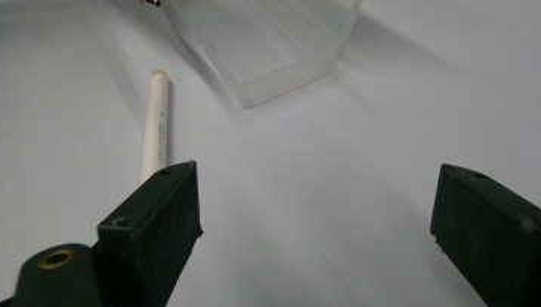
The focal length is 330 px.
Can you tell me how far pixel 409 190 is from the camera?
6.10 inches

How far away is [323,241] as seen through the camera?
0.473 feet

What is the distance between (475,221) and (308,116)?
0.13 metres

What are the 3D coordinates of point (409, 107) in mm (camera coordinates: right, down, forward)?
(82, -27, 190)

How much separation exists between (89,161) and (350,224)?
0.15 metres

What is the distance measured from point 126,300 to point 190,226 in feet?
0.09

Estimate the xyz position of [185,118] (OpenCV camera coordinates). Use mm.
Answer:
(-53, -22, 208)

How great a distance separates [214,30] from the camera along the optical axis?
0.888ft

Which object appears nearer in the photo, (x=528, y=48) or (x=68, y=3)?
(x=528, y=48)

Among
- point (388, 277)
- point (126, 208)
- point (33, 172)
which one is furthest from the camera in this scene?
point (33, 172)

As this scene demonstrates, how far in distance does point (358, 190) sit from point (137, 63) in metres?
0.19

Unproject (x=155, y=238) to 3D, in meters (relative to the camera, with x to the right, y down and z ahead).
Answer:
(-0.024, 0.018, 0.070)

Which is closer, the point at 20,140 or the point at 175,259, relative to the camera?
the point at 175,259

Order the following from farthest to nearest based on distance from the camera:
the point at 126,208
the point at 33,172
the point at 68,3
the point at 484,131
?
the point at 68,3, the point at 33,172, the point at 484,131, the point at 126,208

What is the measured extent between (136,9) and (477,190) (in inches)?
13.05

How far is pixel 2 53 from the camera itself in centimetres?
29.4

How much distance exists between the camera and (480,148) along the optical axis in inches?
6.49

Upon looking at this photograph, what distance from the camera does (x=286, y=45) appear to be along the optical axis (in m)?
0.24

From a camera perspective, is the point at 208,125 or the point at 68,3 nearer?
the point at 208,125

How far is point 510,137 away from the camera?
0.17 m

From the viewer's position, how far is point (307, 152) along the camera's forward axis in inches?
6.98

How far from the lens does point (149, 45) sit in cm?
27.0

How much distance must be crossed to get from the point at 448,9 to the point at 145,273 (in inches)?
11.12
